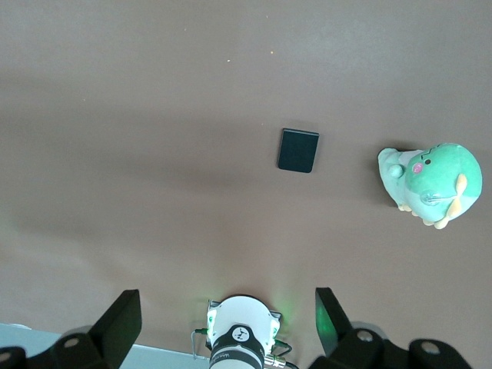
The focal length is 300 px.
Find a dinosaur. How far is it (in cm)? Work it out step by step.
Pixel: (430, 185)
Endpoints: (428, 148), (435, 228)
Apparent size = sqrt((435 - 428)^2 + (228 - 148)^2) = 80 px
True size ≈ 12.9 cm
Distance from the camera = focal length * true size / apparent size = 300 * 12.9 / 80 = 48.4 cm
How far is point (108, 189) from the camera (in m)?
0.693
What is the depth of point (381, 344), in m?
0.100
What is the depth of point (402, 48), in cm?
53.4
